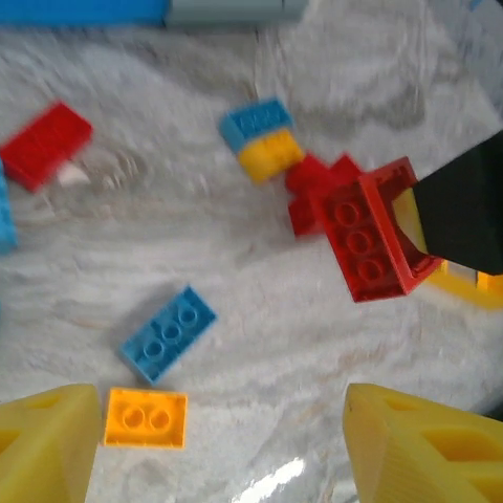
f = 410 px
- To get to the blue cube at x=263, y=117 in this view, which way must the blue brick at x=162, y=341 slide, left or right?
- Right
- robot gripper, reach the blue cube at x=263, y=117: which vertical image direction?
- Up
